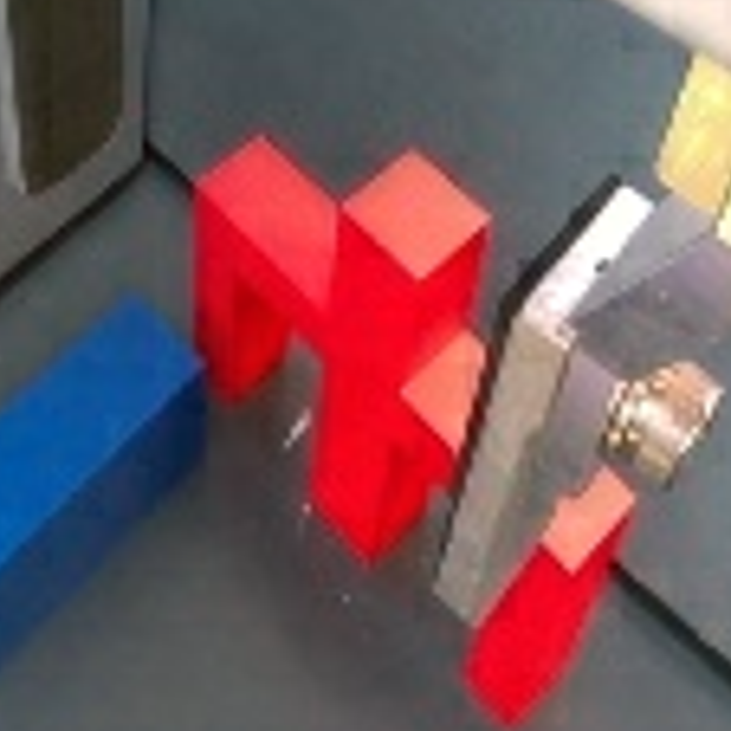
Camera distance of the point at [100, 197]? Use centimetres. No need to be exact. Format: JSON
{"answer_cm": 43}
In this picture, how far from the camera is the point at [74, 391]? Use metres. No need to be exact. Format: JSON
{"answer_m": 0.32}
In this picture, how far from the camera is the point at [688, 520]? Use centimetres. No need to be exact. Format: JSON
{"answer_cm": 35}
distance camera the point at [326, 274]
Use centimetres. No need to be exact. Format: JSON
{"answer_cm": 32}
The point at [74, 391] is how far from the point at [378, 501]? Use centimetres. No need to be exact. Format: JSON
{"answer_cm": 10}
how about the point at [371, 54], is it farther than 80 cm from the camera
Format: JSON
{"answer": false}
